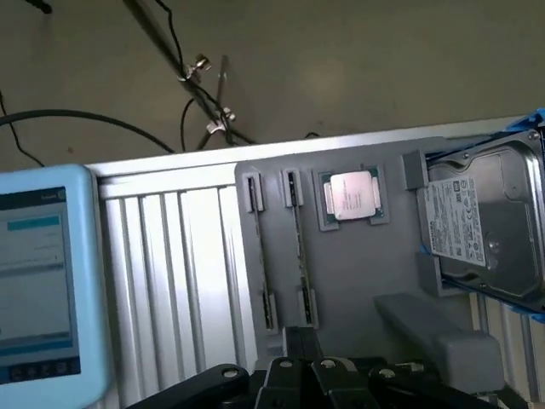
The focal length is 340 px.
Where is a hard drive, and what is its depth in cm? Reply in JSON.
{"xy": [481, 208], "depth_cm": 21.5}
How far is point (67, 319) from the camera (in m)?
0.288
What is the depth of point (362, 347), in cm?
31.3
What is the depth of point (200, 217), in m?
0.327
